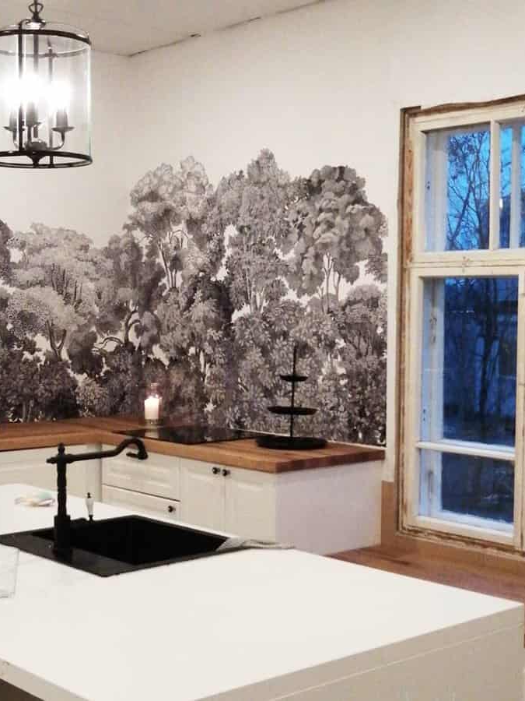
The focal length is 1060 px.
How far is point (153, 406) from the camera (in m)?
5.305
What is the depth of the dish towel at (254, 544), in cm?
270.9
